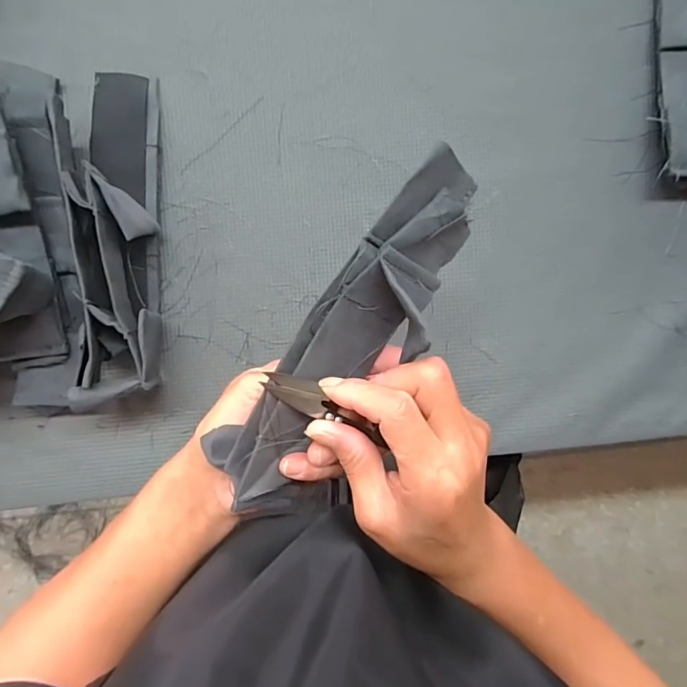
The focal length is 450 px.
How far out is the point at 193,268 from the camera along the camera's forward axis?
34.2cm

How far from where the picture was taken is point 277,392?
0.705 feet

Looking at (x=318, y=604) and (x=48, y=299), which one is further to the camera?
(x=48, y=299)

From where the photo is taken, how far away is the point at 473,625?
0.727 ft

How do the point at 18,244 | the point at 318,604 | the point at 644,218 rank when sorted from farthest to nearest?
the point at 644,218, the point at 18,244, the point at 318,604

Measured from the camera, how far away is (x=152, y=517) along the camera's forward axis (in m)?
0.252

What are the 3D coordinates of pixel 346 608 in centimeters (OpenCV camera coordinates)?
(0.1, 10.8, 19.1)

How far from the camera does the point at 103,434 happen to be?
14.12 inches

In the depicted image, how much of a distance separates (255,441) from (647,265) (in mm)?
336

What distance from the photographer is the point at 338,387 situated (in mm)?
206

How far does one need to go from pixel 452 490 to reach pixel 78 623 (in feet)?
0.696

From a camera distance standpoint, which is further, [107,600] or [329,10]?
[329,10]

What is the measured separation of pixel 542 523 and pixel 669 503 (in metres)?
0.338

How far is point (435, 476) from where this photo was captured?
7.44 inches

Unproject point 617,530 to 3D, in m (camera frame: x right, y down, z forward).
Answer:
(0.739, 0.500, 1.238)

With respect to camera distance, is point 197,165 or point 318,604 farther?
point 197,165

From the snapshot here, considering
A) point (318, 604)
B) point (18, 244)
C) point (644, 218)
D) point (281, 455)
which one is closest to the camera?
point (318, 604)

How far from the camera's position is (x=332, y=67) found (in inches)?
12.90

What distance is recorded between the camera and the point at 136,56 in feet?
1.067

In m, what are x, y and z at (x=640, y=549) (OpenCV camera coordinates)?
(0.804, 0.554, 1.245)

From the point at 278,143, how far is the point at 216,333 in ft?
0.501

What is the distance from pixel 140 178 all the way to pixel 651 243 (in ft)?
1.299

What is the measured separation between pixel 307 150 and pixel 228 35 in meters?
0.103
